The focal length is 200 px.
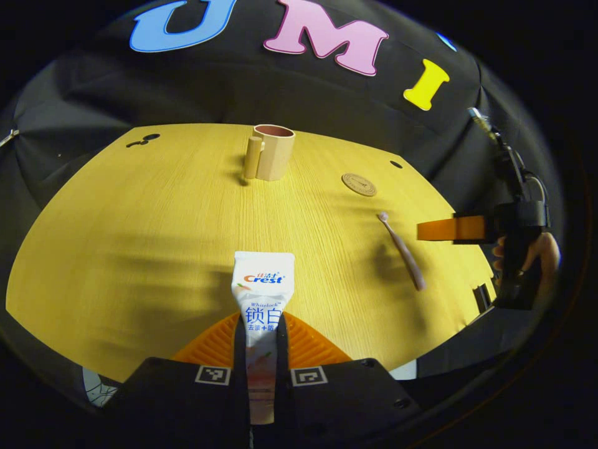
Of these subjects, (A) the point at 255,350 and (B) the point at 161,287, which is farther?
(B) the point at 161,287

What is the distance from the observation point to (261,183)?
361 mm

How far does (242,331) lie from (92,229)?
294 mm

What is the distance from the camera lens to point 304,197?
364 millimetres

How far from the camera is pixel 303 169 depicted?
0.442 meters

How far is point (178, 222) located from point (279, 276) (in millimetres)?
192

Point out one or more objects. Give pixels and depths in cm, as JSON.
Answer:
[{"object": "paste", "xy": [262, 299], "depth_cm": 12.9}, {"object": "cup", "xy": [271, 151], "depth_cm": 33.1}]

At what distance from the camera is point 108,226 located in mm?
196

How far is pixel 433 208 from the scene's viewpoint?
1.720ft

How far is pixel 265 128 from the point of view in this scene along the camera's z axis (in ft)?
1.130

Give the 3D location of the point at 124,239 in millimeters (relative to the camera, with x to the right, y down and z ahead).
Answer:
(-236, 21, 195)

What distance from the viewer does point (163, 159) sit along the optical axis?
34.6cm

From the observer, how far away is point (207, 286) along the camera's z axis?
19.7 centimetres

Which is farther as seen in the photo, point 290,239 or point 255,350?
point 290,239

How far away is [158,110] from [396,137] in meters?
0.893

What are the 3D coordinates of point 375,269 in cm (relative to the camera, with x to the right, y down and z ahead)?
(12.2, 7.7, 28.8)

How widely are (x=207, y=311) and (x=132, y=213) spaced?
21.1 centimetres

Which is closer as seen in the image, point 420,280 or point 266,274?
point 266,274
